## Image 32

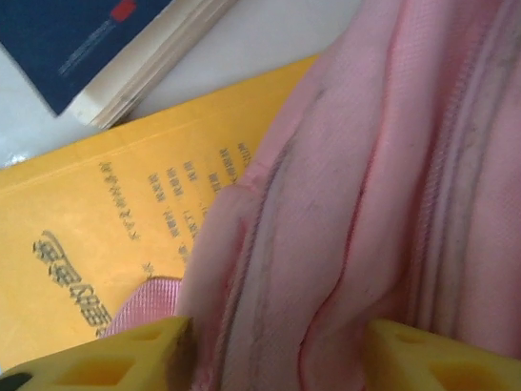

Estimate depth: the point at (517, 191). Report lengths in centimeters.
From the viewpoint of this photo, the point at (517, 191) is 8.8 centimeters away.

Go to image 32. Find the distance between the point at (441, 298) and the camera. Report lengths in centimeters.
From where the picture was taken, the point at (441, 298) is about 9.1 centimeters away.

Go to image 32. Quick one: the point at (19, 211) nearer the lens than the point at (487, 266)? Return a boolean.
False

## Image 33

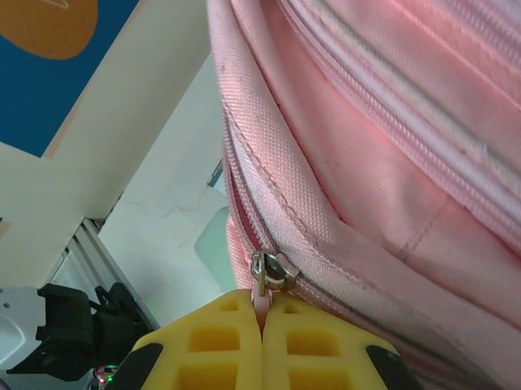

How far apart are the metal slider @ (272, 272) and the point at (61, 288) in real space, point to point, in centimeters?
The metal slider @ (272, 272) and the point at (61, 288) are 37.1 centimeters apart.

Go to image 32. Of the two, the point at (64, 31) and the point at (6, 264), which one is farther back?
Between the point at (64, 31) and the point at (6, 264), the more distant from the lens is the point at (6, 264).

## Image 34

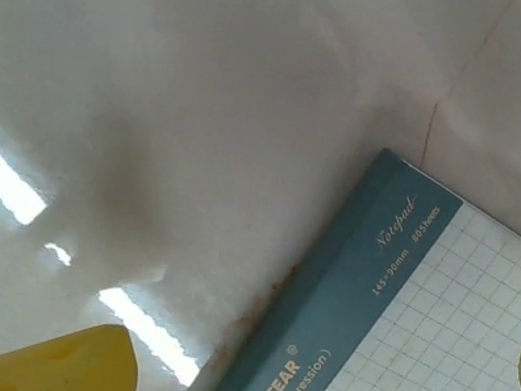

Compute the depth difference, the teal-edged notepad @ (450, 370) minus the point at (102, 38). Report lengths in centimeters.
Along the depth axis, the teal-edged notepad @ (450, 370) lies beyond the point at (102, 38) by 2.2 centimeters.

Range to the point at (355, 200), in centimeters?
The scene depth at the point at (355, 200) is 11.2 centimeters.

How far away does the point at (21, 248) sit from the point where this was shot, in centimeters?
Seen from the camera, the point at (21, 248) lies at a depth of 11.6 centimeters.

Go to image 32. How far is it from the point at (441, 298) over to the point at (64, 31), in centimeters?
The real-world distance between the point at (441, 298) and the point at (64, 31) is approximately 13.7 centimeters.

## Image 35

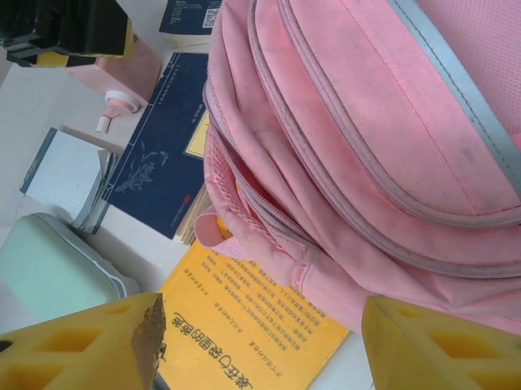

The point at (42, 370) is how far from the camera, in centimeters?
The point at (42, 370) lies at roughly 6.0 centimeters from the camera.

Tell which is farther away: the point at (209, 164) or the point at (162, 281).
Comparing how far the point at (209, 164) and the point at (162, 281) are from the camera, the farther is the point at (162, 281).

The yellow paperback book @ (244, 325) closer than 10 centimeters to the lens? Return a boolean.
False

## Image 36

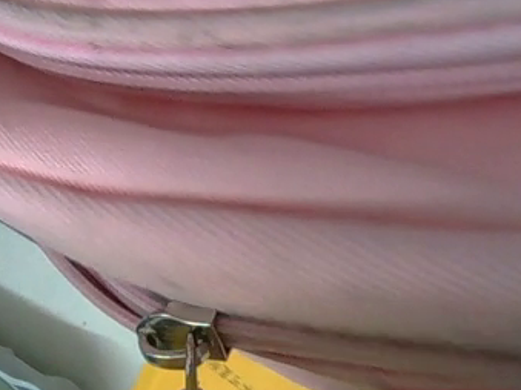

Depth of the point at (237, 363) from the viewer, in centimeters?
Seen from the camera, the point at (237, 363) lies at a depth of 19.6 centimeters.

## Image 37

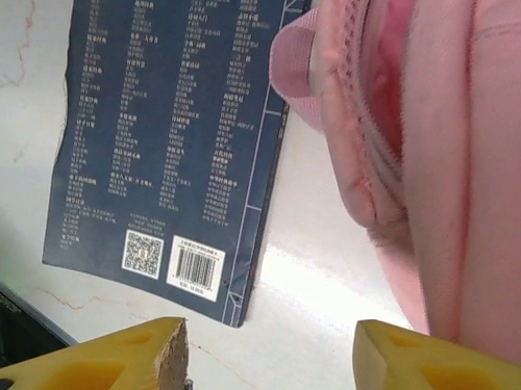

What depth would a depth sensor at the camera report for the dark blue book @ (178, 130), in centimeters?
The depth of the dark blue book @ (178, 130) is 22.3 centimeters.

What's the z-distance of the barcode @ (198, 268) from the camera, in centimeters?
Along the camera's viewing axis, the barcode @ (198, 268) is 23.3 centimeters out.

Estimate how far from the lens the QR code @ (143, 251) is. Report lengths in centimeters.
From the lens, the QR code @ (143, 251) is about 24.3 centimeters away.

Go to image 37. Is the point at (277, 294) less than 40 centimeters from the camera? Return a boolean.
True

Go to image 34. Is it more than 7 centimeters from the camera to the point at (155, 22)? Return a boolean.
True

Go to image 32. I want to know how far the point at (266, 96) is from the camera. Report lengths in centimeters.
Seen from the camera, the point at (266, 96) lies at a depth of 13.6 centimeters.

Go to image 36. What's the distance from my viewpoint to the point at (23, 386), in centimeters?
From the lens, the point at (23, 386) is about 21.2 centimeters away.

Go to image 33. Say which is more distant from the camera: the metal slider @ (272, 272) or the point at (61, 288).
For the metal slider @ (272, 272) versus the point at (61, 288), the deeper object is the point at (61, 288).

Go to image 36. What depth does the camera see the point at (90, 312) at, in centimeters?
From the lens, the point at (90, 312) is about 24.3 centimeters away.

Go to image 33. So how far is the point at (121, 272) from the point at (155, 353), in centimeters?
The point at (155, 353) lies at a distance from the point at (121, 272) of about 50.8 centimeters.

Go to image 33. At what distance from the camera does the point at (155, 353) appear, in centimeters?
Relative to the camera, the point at (155, 353) sits at a depth of 6.1 centimeters.

